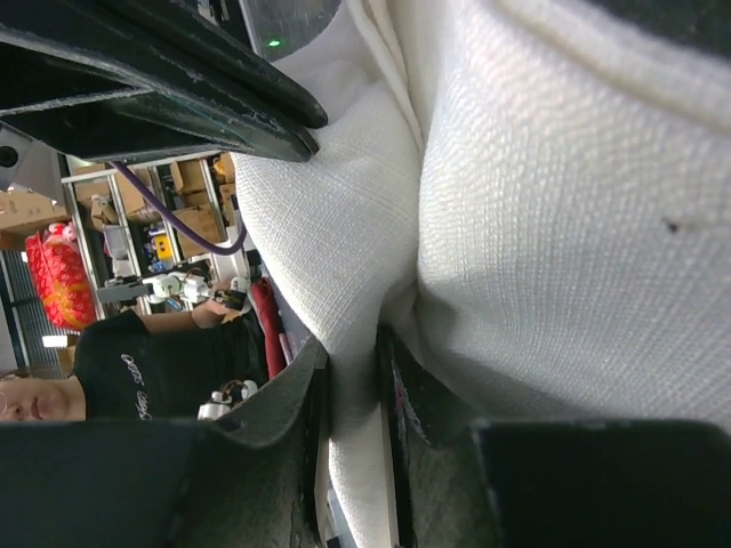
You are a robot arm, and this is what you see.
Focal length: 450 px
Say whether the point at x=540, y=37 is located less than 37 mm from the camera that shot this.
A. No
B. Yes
A
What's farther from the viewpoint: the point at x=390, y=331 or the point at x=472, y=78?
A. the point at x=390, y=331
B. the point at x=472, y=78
A
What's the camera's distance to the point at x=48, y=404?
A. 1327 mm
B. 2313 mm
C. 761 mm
C
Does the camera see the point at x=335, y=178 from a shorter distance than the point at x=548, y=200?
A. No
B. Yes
A
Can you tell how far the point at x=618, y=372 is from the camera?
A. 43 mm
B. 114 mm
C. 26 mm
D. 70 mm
D
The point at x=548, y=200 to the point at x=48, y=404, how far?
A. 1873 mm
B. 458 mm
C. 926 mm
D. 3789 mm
C
